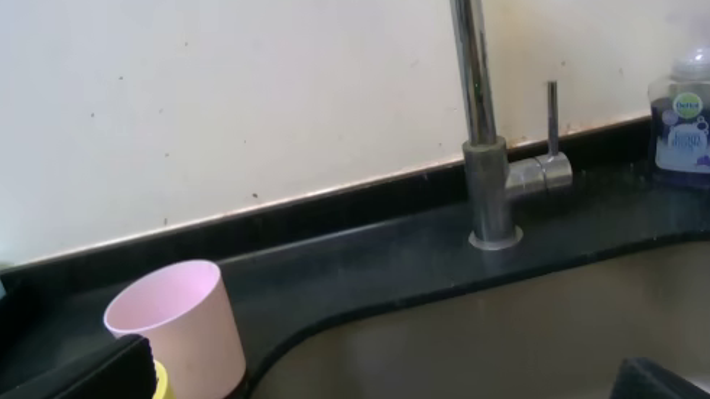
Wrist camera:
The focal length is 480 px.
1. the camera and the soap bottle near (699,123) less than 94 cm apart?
Yes.
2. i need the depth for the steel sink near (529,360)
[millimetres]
Maybe 359 mm.
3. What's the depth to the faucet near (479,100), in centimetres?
Roughly 35.3 cm from the viewpoint.
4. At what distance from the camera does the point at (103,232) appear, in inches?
It's roughly 19.5 in from the lens.
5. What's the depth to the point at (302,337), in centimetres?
Maybe 34.9 cm.
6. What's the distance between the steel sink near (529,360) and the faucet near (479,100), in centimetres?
My estimate is 20.5 cm.
